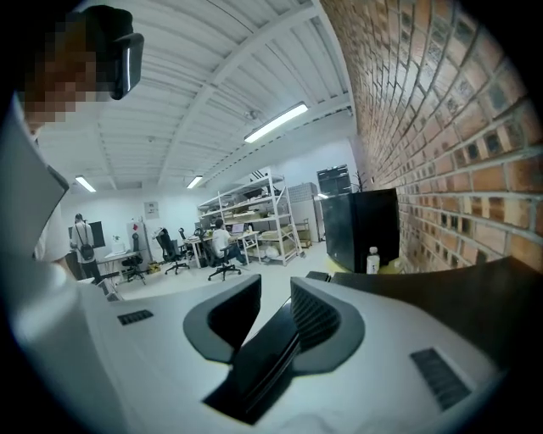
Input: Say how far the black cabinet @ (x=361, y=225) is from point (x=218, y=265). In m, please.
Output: 2.69
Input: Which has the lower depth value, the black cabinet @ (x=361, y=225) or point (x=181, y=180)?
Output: black cabinet @ (x=361, y=225)
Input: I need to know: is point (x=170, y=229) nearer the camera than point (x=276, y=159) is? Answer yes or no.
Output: no
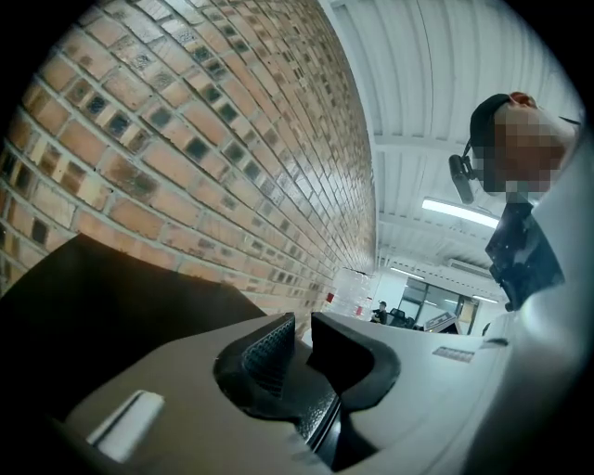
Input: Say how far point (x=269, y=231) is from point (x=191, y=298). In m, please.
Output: 0.31
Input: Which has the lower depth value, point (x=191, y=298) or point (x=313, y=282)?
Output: point (x=191, y=298)
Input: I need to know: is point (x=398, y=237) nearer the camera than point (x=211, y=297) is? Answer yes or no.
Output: no
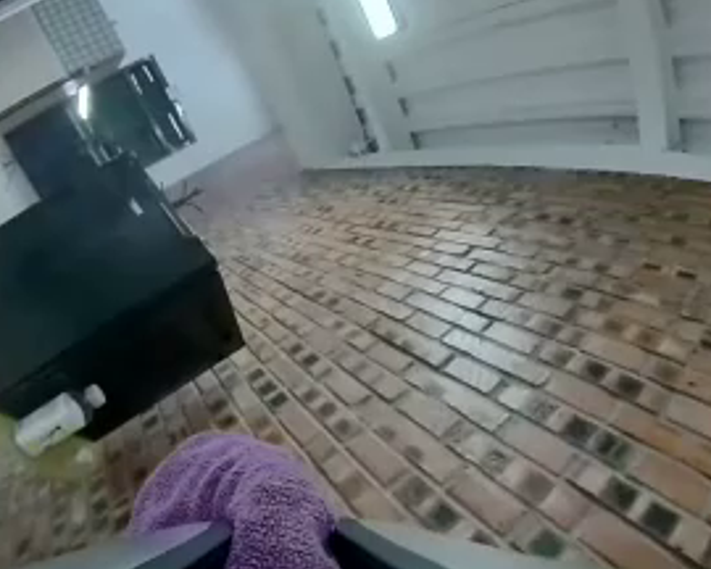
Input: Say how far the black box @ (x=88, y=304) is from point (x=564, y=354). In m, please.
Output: 0.87
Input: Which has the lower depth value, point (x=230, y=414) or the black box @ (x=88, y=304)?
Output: black box @ (x=88, y=304)
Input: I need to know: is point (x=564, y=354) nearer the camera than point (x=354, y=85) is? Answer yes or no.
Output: yes
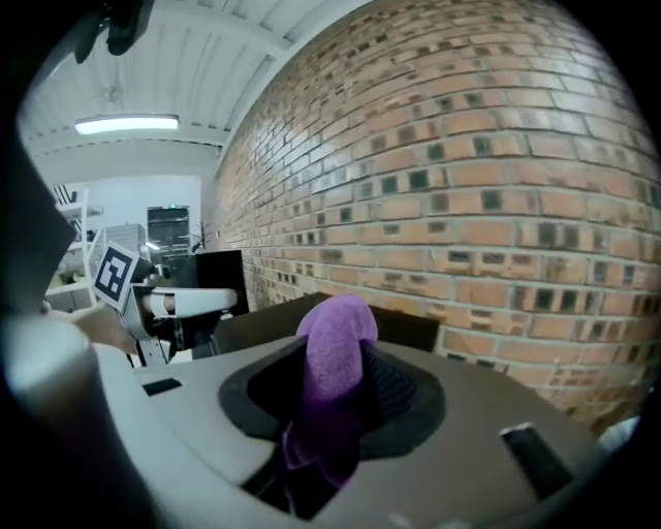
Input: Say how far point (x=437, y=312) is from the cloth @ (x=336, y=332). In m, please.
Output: 0.34
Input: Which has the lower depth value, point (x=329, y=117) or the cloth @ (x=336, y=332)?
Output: cloth @ (x=336, y=332)
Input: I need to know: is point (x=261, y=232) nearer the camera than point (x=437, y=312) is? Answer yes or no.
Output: no
